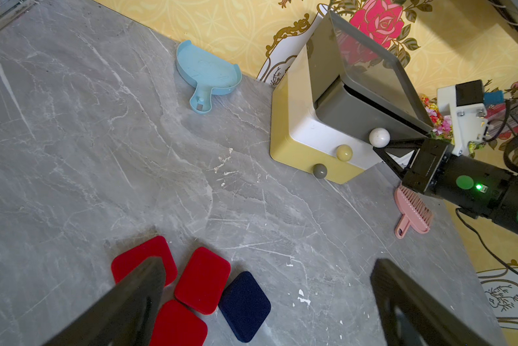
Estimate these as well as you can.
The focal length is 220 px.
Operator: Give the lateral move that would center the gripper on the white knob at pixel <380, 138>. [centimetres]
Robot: right 18.3 cm
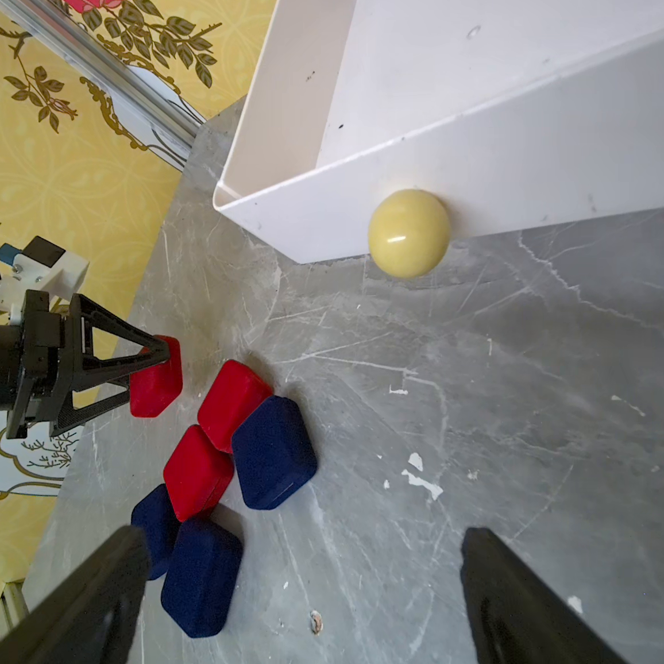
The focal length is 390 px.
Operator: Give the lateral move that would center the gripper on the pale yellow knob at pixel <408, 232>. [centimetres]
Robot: right 3.6 cm
